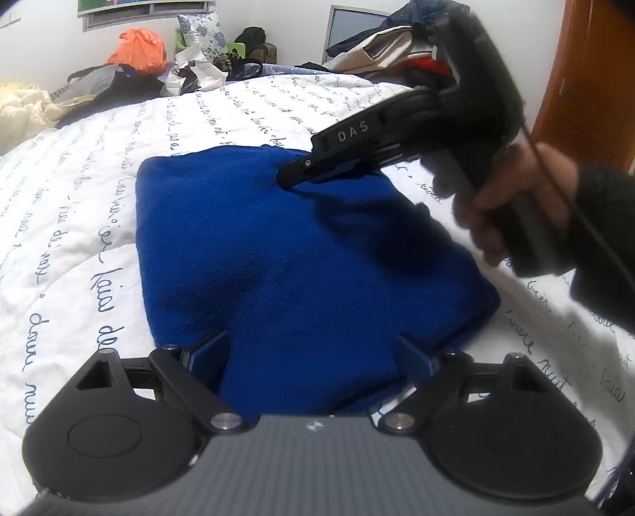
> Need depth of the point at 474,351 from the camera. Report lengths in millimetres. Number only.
169
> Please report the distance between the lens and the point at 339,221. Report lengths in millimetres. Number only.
205
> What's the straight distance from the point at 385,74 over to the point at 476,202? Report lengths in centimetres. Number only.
164.2
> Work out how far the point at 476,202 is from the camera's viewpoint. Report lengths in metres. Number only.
0.165
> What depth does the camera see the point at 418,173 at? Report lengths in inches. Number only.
13.8
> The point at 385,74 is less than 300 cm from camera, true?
yes
